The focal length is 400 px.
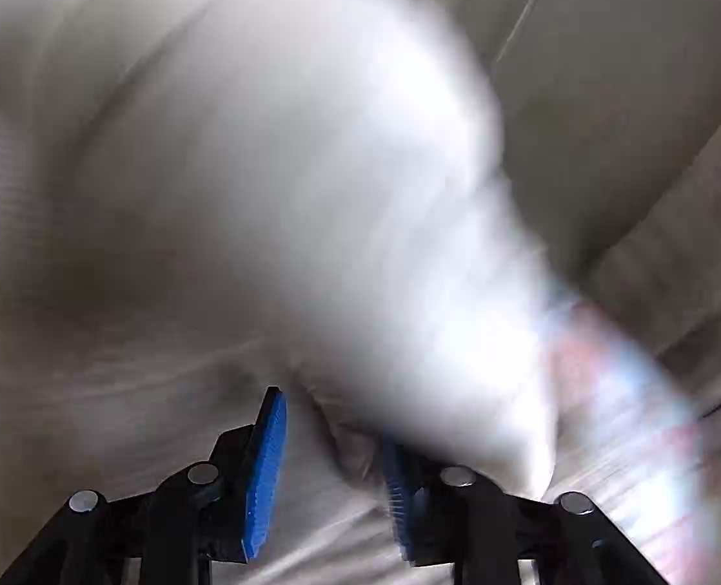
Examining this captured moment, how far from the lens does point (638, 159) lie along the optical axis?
76.3 centimetres

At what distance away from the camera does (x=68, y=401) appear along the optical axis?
112 millimetres

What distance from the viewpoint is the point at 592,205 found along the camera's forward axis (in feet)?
2.898

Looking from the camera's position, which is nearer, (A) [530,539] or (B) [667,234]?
(A) [530,539]

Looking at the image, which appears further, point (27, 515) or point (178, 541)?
point (27, 515)

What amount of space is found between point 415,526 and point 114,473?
0.101 meters

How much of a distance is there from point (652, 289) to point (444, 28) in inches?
30.50

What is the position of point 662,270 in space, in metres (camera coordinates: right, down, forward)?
(0.571, -0.046, 0.595)

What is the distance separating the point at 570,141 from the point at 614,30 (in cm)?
32.3

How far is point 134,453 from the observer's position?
0.113 m

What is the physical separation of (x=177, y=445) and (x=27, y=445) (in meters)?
0.057

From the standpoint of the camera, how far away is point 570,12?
26.54 inches

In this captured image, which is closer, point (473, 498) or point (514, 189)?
point (473, 498)

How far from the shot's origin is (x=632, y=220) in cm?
83.8

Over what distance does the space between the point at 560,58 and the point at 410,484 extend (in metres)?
1.019

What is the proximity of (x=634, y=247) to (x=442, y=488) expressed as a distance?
31.70 inches

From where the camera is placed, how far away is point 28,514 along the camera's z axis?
7.9 cm

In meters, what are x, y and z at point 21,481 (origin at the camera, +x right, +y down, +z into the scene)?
(-0.111, 0.062, 0.084)

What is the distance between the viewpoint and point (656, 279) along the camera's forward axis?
0.602 metres

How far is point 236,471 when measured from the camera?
0.248 feet

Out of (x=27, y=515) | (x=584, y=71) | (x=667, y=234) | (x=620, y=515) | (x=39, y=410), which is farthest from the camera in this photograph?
(x=584, y=71)

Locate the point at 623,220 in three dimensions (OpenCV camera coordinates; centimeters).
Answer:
(67.7, -18.8, 85.2)

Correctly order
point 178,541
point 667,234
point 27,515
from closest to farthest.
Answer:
point 178,541
point 27,515
point 667,234
